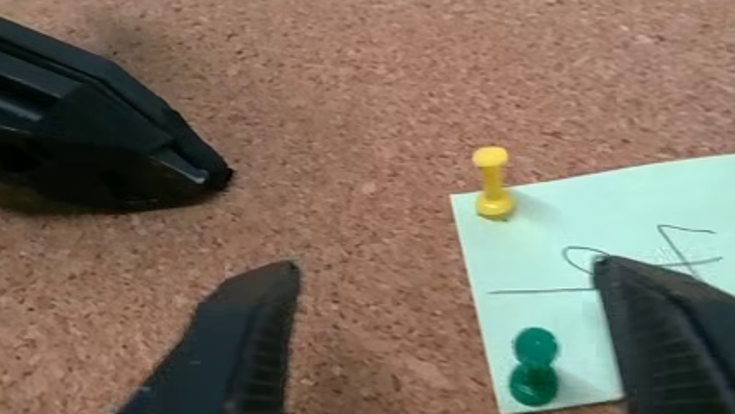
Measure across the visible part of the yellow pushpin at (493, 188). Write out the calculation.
Actual span ≈ 1.5 cm
Edges: (491, 146), (496, 219)
Apparent span = √((496 − 491)² + (219 − 146)²) = 73 px
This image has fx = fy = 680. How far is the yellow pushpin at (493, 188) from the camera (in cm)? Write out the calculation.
Depth = focal length × actual span ÷ apparent span = 680 × 1.5 ÷ 73 = 14.0 cm
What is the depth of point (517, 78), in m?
0.168
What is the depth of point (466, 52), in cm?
17.7
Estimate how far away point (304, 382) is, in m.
0.115
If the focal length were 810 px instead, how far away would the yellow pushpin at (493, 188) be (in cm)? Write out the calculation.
Depth = focal length × actual span ÷ apparent span = 810 × 1.5 ÷ 73 = 16.6 cm
